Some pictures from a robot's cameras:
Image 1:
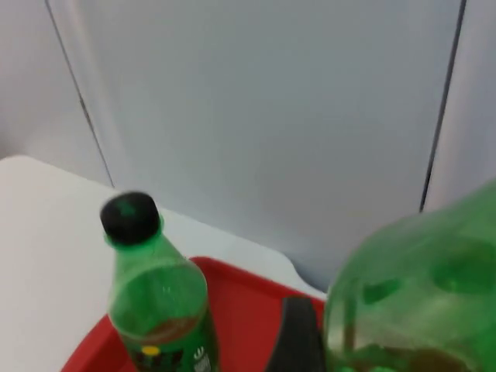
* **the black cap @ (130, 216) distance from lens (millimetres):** 251
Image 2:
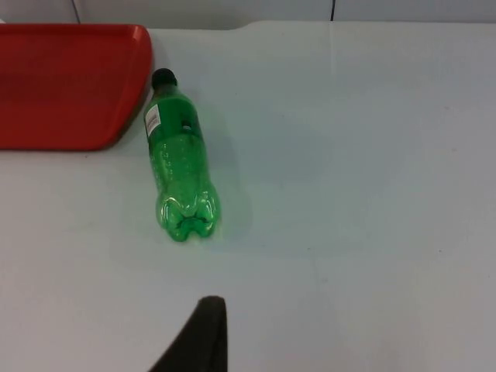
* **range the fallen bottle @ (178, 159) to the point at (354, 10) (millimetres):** 421
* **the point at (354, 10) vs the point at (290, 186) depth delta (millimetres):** 204
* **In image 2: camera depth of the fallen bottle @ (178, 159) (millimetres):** 474
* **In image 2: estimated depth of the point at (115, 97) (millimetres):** 618
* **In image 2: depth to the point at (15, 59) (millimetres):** 673
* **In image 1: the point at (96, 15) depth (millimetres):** 454
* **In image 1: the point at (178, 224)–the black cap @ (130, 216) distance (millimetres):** 354
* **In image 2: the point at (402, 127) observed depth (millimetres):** 580
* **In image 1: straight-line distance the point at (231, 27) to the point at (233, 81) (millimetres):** 49
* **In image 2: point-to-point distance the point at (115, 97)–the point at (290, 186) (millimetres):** 267
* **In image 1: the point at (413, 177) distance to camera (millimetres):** 382
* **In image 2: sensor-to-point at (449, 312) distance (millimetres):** 423
